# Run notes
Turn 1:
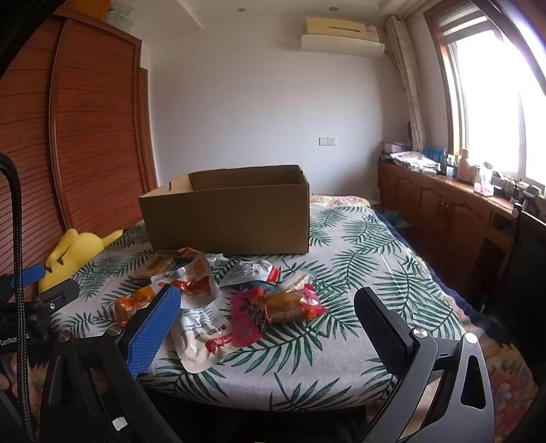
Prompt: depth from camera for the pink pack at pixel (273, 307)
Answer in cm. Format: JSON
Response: {"answer_cm": 20.8}

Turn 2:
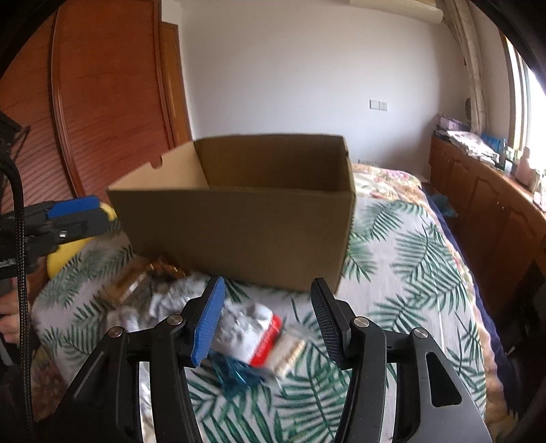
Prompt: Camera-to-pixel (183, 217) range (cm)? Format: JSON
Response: {"answer_cm": 19.9}

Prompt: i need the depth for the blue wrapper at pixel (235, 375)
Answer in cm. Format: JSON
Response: {"answer_cm": 13.7}

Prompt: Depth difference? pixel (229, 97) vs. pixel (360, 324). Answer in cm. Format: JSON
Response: {"answer_cm": 173.4}

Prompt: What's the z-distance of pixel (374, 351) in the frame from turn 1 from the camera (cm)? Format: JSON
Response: {"answer_cm": 16.4}

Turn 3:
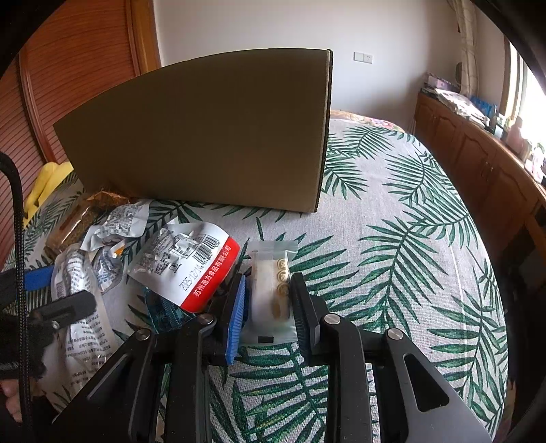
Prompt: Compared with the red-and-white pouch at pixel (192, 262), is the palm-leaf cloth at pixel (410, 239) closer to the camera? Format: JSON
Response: {"answer": false}

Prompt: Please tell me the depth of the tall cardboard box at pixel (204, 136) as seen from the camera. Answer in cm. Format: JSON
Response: {"answer_cm": 12.9}

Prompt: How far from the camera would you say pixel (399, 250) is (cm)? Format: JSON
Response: {"answer_cm": 13.8}

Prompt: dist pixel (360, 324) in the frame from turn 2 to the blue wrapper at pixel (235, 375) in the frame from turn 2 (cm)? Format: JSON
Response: {"answer_cm": 12.2}

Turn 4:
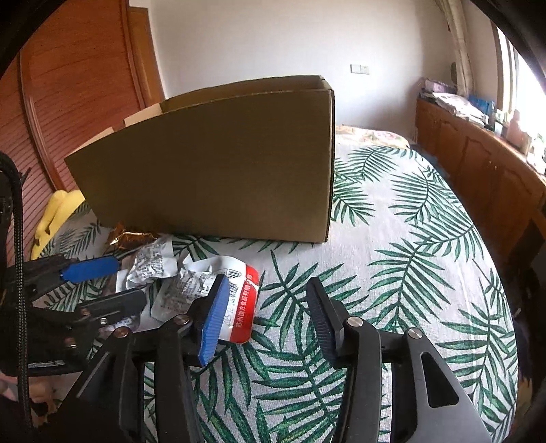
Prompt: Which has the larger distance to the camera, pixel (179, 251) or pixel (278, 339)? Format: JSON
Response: {"answer": "pixel (179, 251)"}

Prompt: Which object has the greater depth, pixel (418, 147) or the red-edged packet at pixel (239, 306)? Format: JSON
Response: {"answer": "pixel (418, 147)"}

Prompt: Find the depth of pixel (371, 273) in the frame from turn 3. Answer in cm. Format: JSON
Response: {"answer_cm": 12.8}

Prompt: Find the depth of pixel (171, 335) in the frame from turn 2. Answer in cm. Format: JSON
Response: {"answer_cm": 6.4}

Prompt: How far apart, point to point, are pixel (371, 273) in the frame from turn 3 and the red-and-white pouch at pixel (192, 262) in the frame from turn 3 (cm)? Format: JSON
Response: {"answer_cm": 11.7}

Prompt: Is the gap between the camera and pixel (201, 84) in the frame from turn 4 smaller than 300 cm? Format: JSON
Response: {"answer": true}

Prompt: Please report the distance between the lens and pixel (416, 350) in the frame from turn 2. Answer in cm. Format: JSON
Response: {"answer_cm": 5.2}

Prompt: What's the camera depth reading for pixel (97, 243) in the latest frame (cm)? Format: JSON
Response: {"answer_cm": 21.7}

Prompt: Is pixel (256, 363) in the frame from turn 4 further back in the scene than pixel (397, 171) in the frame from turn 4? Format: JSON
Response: {"answer": false}

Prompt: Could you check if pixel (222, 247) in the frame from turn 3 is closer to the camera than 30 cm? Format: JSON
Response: {"answer": true}

